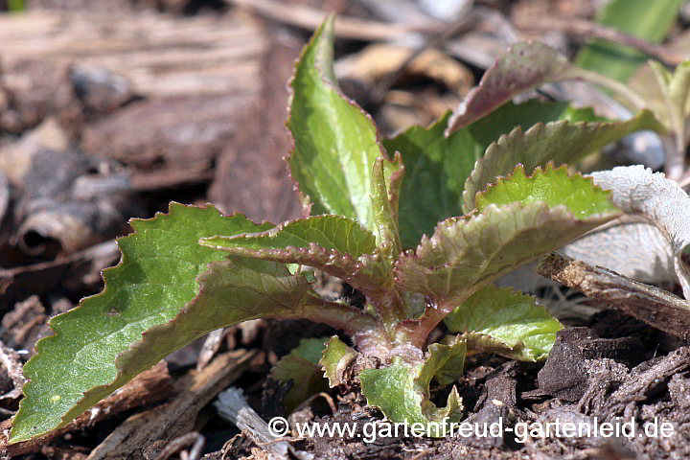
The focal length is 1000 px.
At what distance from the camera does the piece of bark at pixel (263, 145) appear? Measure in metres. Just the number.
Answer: 0.212
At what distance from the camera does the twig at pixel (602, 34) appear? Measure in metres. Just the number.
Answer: 0.214
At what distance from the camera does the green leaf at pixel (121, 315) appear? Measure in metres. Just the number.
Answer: 0.144
